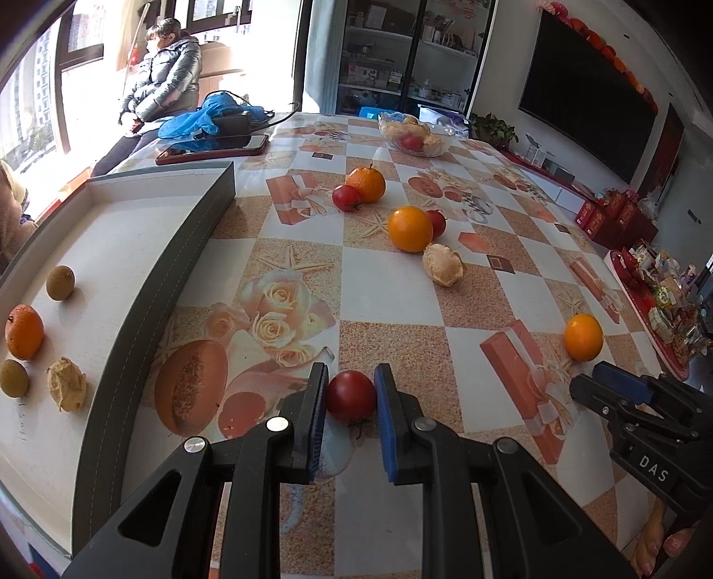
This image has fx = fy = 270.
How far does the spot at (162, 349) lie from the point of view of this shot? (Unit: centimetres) It's 12 centimetres away.
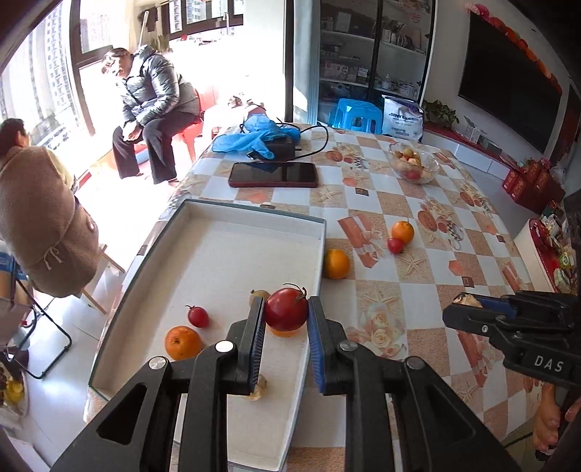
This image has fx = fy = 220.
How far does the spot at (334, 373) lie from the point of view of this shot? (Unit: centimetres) It's 7 centimetres away.
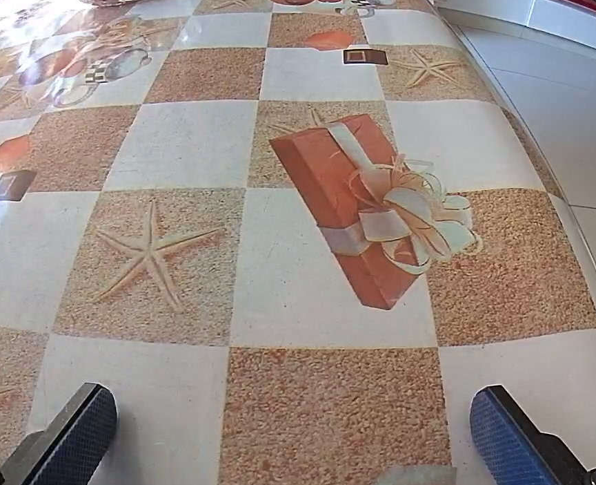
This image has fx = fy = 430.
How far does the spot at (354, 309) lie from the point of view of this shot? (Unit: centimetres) It's 13 centimetres away.
